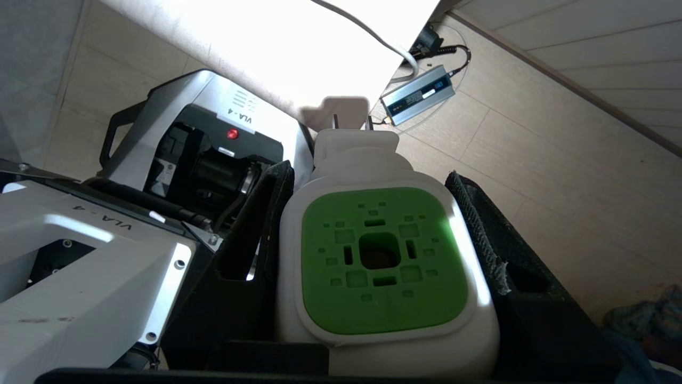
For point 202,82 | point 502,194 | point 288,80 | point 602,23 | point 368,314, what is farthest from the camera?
point 502,194

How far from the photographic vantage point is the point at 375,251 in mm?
89

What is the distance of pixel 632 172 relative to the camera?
1180mm

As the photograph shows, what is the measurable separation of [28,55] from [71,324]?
4.114 feet

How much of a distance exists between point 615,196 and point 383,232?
1.479 m

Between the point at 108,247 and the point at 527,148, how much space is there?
1222 mm

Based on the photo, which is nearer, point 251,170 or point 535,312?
point 535,312

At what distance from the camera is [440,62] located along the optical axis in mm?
1103

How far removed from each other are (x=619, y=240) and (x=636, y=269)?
0.517 ft

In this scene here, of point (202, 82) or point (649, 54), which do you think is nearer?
point (649, 54)

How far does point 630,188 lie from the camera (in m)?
1.200

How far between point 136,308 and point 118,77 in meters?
1.023

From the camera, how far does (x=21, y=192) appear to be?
0.338 meters

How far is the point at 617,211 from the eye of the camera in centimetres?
123.1

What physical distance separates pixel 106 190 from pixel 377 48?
1.224 feet

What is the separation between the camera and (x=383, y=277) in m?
0.080

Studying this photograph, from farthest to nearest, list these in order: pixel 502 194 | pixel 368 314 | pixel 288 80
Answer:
pixel 502 194 > pixel 288 80 > pixel 368 314

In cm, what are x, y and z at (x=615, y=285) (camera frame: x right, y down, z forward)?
(105.9, 36.4, 132.6)

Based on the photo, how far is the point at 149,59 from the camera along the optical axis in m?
1.046

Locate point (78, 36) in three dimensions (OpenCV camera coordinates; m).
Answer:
(-0.798, -0.469, 1.033)

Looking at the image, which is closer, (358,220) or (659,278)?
(358,220)

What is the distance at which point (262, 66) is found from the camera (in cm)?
36.2

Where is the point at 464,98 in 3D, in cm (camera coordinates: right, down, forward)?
(40.2, -30.7, 113.4)
